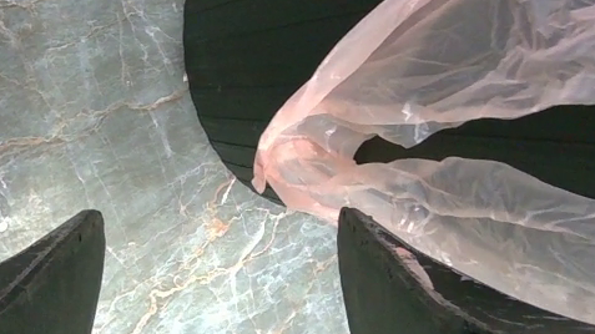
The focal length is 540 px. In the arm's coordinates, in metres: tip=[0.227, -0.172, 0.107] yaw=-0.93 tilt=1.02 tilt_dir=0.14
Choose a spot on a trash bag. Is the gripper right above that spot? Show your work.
Trash bag: pixel (575, 9)
Spot straight below the gripper: (76, 193)
Error right in the picture: about 0.029 m
Error up in the picture: about 0.048 m
Picture right, in the arm's axes = (cos(yaw), sin(yaw)) = (cos(-0.93), sin(-0.93)) = (0.598, -0.802)
Picture up, in the arm's axes = (-sin(yaw), cos(yaw)) = (0.802, 0.598)
Move = error right * picture right + error up * picture up = 0.029 * (0.598, -0.802) + 0.048 * (0.802, 0.598) = (0.056, 0.005) m
New position = tip + move = (0.227, -0.172) + (0.056, 0.005) = (0.283, -0.167) m
Length of the move = sqrt(0.056^2 + 0.005^2) = 0.056 m
Lined up (within 0.02 m)? 0.056 >= 0.02, so no
